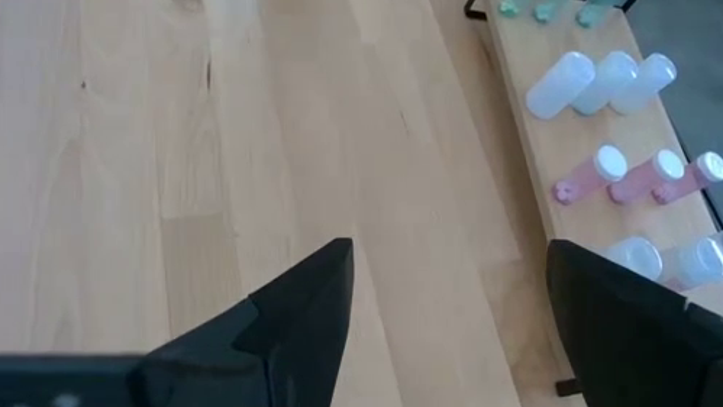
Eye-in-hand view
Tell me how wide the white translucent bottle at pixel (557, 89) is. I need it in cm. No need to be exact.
3 cm.
